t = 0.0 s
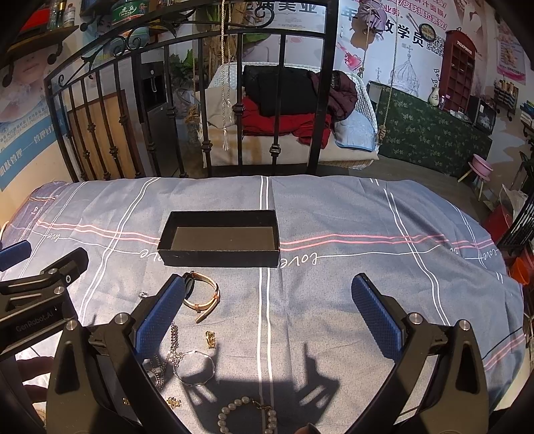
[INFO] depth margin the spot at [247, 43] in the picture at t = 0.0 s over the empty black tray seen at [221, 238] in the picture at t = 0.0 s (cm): 120
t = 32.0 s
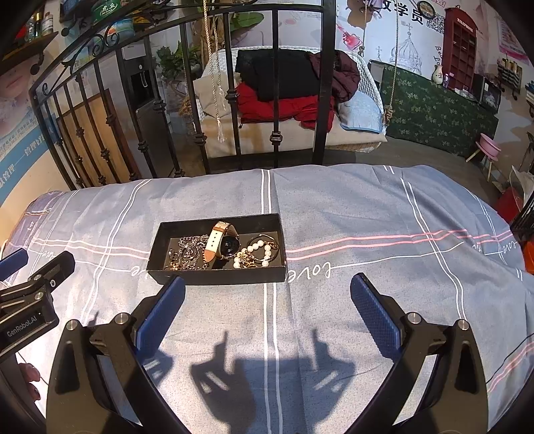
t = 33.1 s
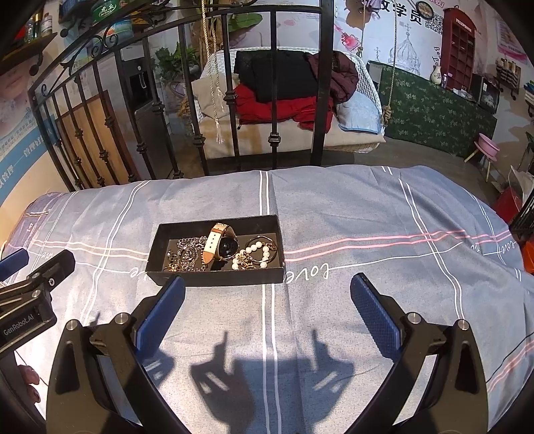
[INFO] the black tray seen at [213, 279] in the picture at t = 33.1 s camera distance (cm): 26
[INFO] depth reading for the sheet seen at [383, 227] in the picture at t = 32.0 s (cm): 32
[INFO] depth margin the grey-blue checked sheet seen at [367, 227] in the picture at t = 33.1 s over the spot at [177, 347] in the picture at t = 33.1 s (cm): 11
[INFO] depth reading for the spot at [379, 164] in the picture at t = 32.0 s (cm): 133
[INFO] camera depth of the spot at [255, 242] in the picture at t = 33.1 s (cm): 32
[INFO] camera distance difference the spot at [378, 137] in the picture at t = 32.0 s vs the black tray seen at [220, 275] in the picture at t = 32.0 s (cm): 67
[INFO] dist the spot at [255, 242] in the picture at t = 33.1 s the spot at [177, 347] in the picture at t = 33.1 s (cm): 20
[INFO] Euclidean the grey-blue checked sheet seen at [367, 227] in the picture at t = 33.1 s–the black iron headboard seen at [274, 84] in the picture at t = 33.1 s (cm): 39
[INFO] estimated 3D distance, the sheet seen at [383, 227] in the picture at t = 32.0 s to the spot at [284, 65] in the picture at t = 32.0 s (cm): 110
